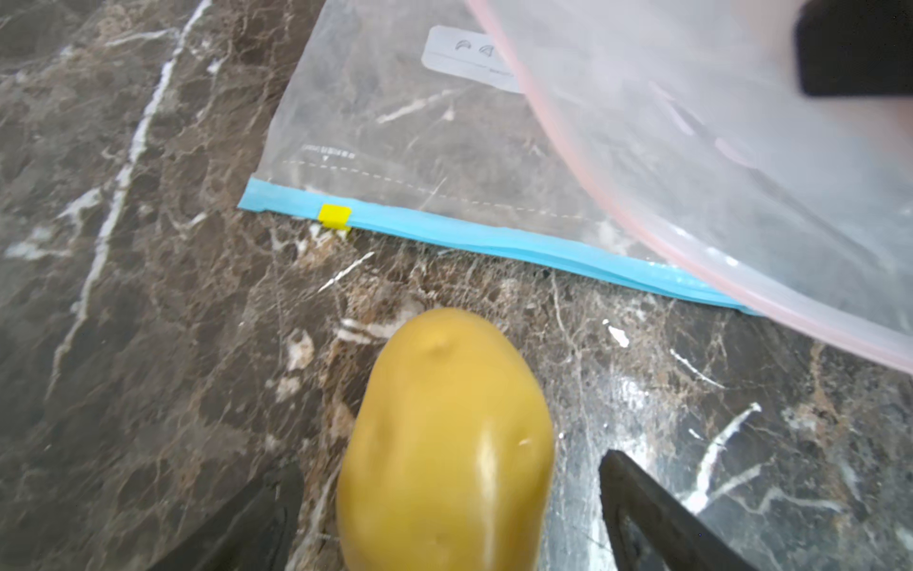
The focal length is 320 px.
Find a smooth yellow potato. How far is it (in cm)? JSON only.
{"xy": [445, 477], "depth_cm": 8.6}
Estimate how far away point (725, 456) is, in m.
0.14
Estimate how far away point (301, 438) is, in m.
0.13
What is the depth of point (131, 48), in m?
0.19
